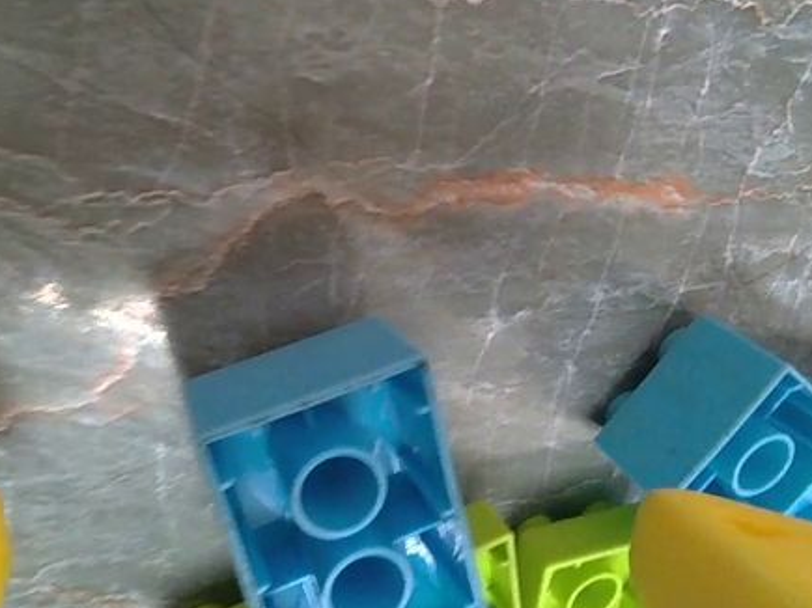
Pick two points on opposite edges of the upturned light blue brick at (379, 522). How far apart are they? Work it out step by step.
Real size ≈ 3.1 cm
Opposite edges: (234, 560), (460, 502)
Apparent size = √((460 − 234)² + (560 − 502)²) = 233 px
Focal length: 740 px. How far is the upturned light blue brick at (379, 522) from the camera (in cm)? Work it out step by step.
Depth = focal length × real size / apparent size = 740 × 3.1 / 233 = 9.8 cm
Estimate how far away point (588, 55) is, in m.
0.110
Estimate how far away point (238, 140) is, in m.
0.099
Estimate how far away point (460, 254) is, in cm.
11.8
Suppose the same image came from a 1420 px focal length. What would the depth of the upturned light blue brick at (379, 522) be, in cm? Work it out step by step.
Depth = focal length × real size / apparent size = 1420 × 3.1 / 233 = 18.9 cm
